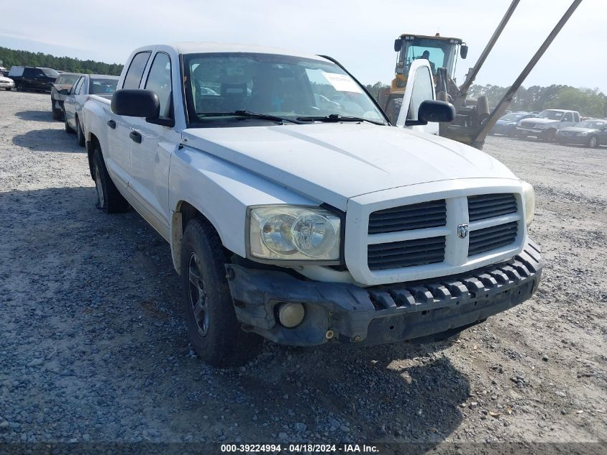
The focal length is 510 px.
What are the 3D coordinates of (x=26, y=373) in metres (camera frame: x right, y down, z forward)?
(-1.63, 0.86, 3.03)

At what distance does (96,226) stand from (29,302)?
2.07 meters

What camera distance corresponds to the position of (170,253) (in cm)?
519

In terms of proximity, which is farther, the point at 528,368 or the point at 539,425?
the point at 528,368

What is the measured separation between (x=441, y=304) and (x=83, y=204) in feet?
18.7

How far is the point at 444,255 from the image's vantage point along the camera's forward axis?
8.86 ft

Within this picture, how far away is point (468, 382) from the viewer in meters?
3.23

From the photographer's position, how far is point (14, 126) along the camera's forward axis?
1461 cm

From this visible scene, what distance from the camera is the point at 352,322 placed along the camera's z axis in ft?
7.68

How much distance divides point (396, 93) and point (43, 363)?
984 centimetres

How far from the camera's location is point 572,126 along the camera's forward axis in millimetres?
26088

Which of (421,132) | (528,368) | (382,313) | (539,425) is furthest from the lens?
(421,132)

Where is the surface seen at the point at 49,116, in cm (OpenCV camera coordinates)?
(-929, -409, 1885)

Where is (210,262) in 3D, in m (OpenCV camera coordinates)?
(-0.51, 0.19, 2.84)

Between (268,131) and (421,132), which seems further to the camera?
(421,132)

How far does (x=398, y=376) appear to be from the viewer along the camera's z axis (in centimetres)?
324

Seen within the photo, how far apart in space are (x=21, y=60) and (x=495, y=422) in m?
51.6

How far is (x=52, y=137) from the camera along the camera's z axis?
1312 cm

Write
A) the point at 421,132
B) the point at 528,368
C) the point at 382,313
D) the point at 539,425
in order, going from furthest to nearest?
1. the point at 421,132
2. the point at 528,368
3. the point at 539,425
4. the point at 382,313

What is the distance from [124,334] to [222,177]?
1494 mm

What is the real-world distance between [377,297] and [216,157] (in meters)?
1.34

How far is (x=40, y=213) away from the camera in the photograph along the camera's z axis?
631cm

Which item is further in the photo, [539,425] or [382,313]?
[539,425]
